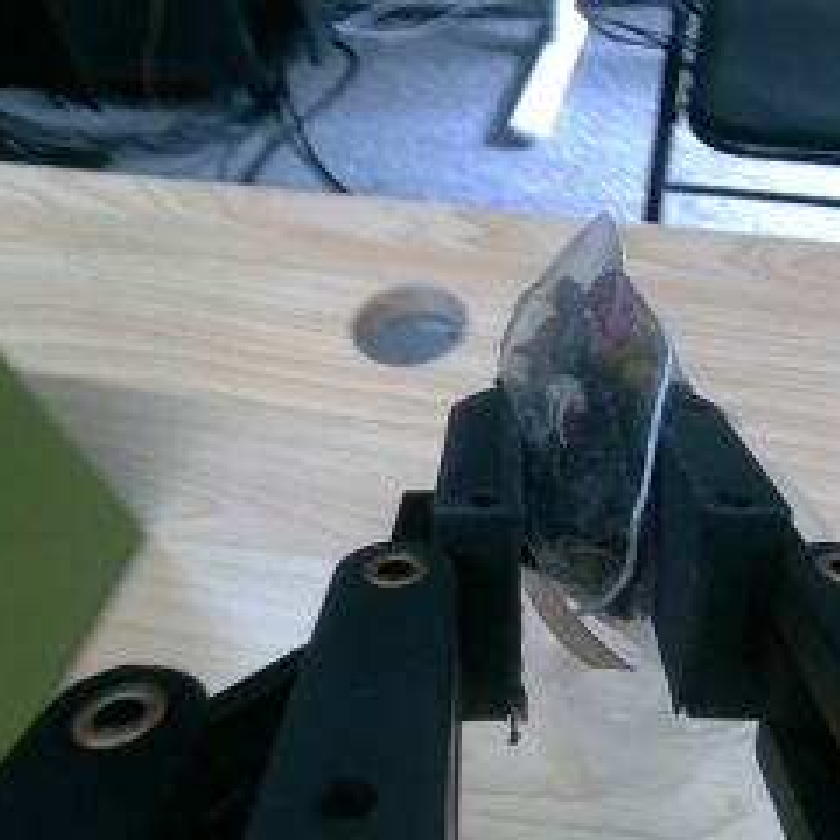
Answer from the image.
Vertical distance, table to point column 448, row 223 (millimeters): 0
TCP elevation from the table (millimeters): 139
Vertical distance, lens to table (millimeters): 232
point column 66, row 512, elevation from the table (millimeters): 41
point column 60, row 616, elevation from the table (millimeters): 20
